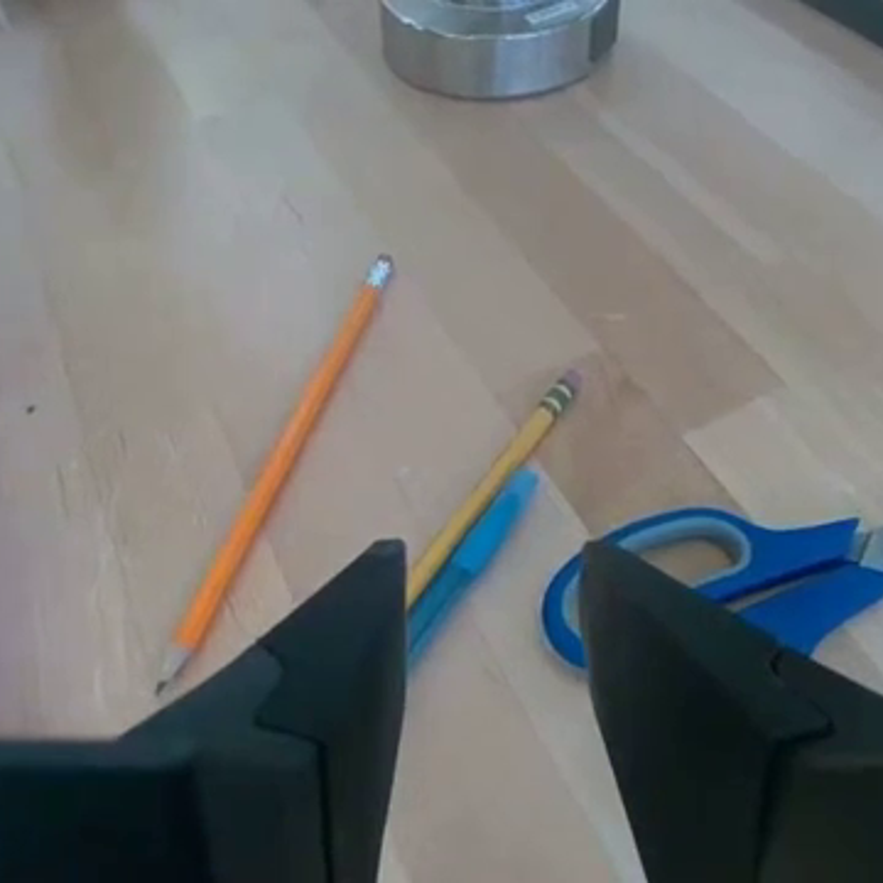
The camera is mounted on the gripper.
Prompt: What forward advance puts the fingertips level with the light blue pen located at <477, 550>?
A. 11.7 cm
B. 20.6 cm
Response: A

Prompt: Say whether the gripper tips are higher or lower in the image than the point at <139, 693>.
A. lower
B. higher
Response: B

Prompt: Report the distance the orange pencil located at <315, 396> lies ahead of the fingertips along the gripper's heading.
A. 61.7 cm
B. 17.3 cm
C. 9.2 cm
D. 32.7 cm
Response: B

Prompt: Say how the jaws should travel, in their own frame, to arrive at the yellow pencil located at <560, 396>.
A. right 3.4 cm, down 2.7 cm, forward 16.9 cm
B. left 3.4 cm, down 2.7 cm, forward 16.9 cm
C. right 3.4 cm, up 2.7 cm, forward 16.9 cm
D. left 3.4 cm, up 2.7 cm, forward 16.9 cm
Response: A

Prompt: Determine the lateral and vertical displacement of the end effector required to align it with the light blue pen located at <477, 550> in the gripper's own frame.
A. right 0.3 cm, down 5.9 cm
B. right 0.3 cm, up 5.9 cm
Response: A

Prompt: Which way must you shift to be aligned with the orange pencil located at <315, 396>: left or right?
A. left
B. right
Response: A

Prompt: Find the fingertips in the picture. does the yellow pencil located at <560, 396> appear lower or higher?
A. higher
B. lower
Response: A

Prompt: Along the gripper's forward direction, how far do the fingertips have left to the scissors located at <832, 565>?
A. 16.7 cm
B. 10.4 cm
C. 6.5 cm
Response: B

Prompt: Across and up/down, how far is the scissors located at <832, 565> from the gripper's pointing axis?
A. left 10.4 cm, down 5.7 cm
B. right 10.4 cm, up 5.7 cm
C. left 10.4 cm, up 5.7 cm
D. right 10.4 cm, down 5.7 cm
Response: D

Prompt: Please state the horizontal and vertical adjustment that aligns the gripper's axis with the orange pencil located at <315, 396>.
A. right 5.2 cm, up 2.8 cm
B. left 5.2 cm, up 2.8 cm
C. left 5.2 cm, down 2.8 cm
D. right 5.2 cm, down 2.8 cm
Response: C

